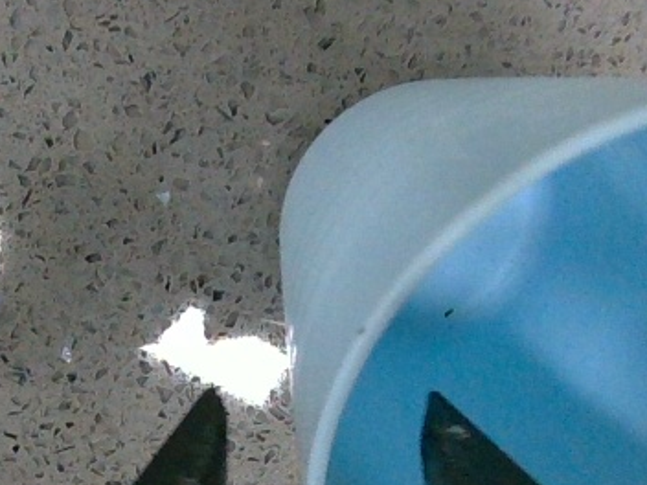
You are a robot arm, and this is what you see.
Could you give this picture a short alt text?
Pale container with blue interior on speckled countertop
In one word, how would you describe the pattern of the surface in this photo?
Speckled
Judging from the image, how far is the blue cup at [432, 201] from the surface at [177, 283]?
83 millimeters
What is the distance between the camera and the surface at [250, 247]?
147 millimeters
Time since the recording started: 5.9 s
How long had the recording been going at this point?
The recording had been going for 5.9 seconds.
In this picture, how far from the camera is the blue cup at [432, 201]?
72 millimeters
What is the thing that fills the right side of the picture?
It is a rounded, open container with a pale outside and a blue inside.
